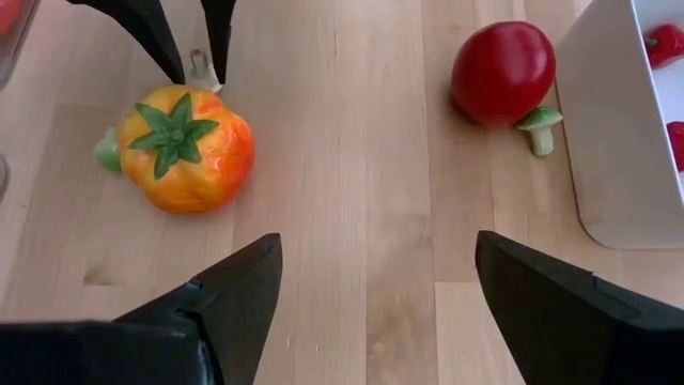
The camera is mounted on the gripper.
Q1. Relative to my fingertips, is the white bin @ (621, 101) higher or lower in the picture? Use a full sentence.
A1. In the picture, the white bin @ (621, 101) appears higher than the fingertips.

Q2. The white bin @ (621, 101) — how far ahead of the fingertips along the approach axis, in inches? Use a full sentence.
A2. For the fingertips to be even with the white bin @ (621, 101), the arm must advance 5.2in.

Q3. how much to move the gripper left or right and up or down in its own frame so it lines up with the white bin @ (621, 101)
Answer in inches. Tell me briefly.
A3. You'd move 6.6in right and 1.3in up.

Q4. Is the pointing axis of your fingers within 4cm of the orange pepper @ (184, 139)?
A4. No

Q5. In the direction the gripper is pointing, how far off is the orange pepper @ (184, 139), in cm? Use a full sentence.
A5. Measured along the approach axis, the fingertips are short of the orange pepper @ (184, 139) by 9.7cm.

